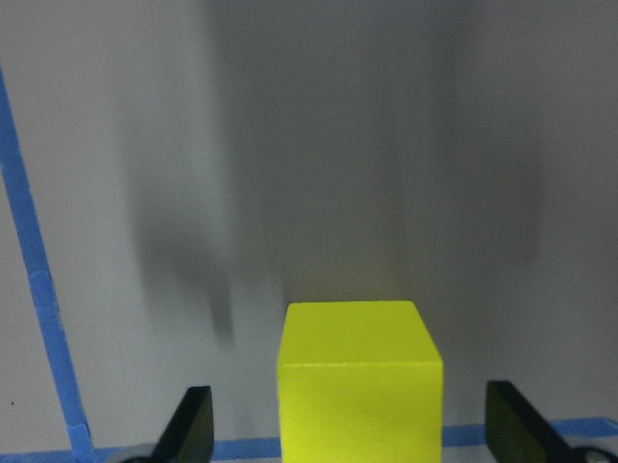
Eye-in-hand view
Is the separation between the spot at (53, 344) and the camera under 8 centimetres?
nope
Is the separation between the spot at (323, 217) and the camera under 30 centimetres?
yep
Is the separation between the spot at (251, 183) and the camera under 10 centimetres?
nope
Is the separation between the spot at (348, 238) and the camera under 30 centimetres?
yep
